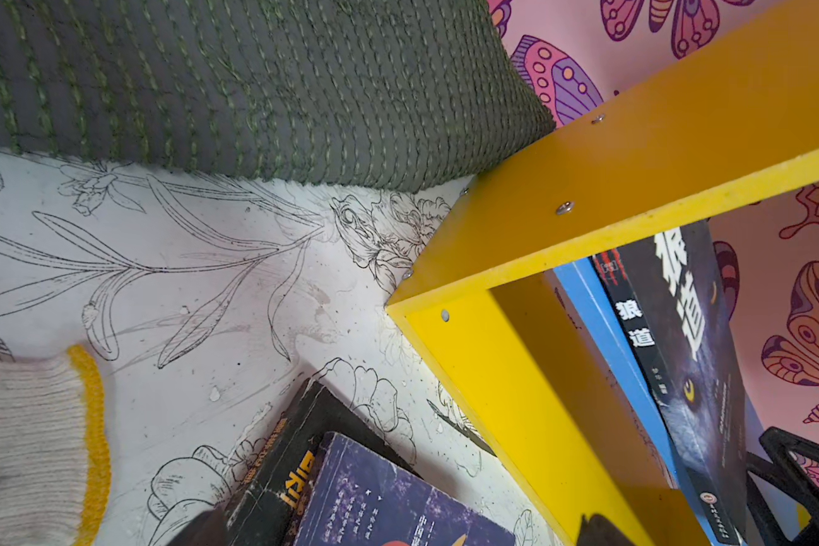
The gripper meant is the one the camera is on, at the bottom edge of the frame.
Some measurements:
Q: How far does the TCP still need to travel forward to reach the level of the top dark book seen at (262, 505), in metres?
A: About 0.089 metres, forward only.
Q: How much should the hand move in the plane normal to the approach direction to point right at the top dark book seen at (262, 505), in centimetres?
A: It's 6.9 centimetres to the left and 10.0 centimetres down in the gripper's frame.
